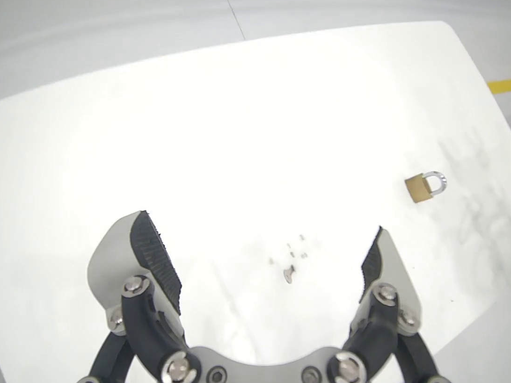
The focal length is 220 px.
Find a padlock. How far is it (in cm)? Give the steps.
Pixel: (423, 186)
Edge pixels: (422, 173), (431, 198)
Size in the image = √((431 − 422)² + (198 − 173)²) = 27 px
Real size ≈ 4.2 cm
Distance = focal length × real size ÷ size in the image = 220 × 4.2 ÷ 27 = 34.2 cm
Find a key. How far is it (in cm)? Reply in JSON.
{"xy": [289, 275], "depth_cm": 30.9}
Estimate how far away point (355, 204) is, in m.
0.353
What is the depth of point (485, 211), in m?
0.415
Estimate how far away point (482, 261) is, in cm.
39.4
